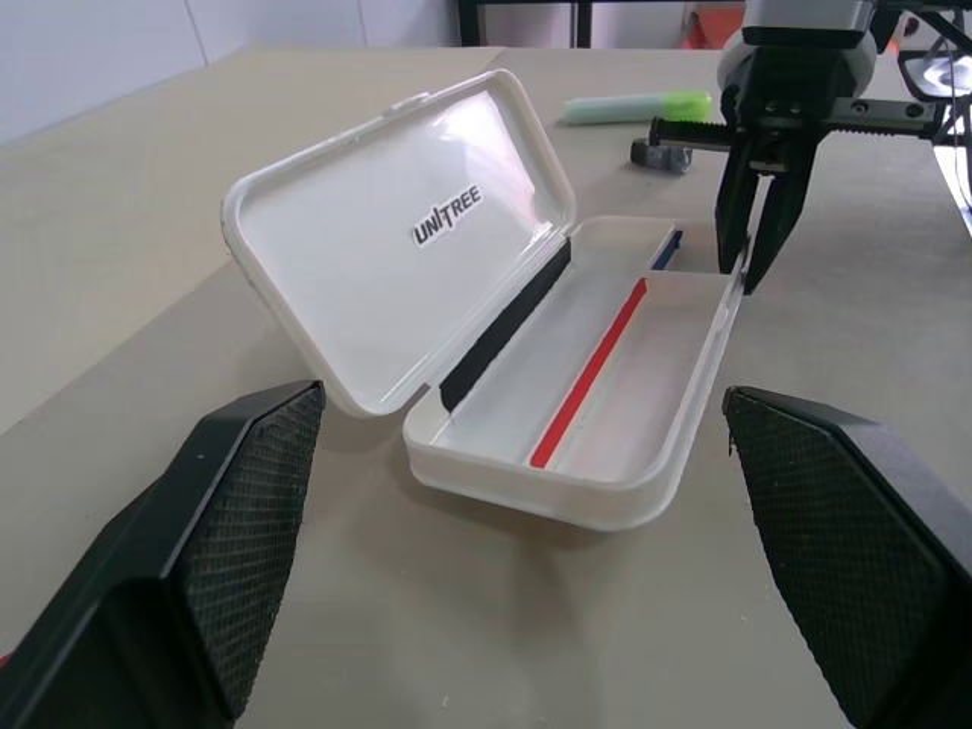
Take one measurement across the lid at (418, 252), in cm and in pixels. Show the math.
Real span ≈ 8.8 cm
Opposite edges: (357, 130), (467, 350)
Span in the image = √((467 - 357)² + (350 - 130)²) = 246 px
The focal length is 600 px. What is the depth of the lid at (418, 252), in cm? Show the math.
Distance = focal length × real span / span in the image = 600 × 8.8 / 246 = 21.5 cm
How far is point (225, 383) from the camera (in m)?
0.271
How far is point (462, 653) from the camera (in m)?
0.168
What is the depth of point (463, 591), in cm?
18.2
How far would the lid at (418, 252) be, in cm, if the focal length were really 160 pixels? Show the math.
Distance = focal length × real span / span in the image = 160 × 8.8 / 246 = 5.7 cm
